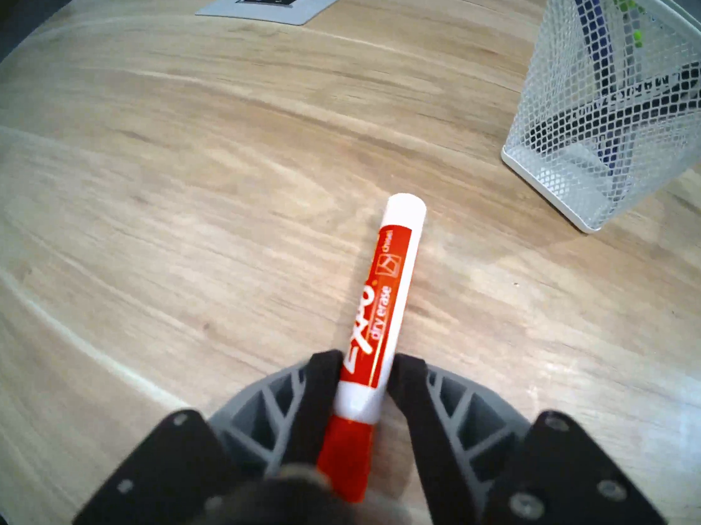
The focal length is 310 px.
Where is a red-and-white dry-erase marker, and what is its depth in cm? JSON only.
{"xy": [343, 461], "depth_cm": 9.7}
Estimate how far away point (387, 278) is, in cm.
11.8
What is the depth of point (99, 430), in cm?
9.7
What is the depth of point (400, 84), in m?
0.195
